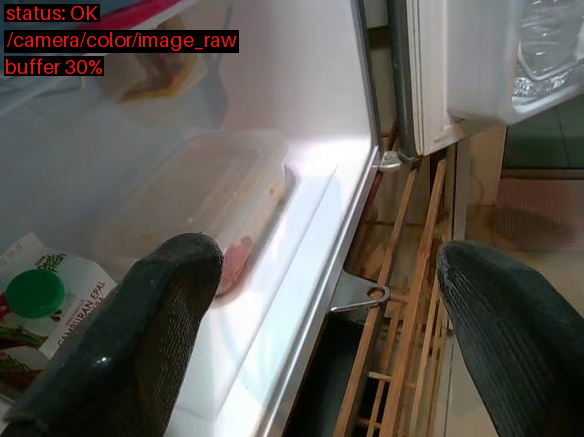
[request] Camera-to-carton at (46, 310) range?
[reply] I'd say 227 millimeters.
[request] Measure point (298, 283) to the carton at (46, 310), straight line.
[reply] That's roughly 172 millimeters.
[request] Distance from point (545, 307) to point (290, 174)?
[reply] 335 millimeters or so.
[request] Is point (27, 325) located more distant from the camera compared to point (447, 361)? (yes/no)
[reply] no
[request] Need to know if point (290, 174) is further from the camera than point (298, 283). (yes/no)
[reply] yes
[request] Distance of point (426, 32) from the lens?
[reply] It's roughly 327 millimeters from the lens.
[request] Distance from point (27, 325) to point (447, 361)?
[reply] Straight line: 865 millimeters.
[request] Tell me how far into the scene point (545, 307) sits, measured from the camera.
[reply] 62 millimeters or so.
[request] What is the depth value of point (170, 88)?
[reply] Around 319 millimeters.
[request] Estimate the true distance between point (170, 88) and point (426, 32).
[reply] Around 230 millimeters.
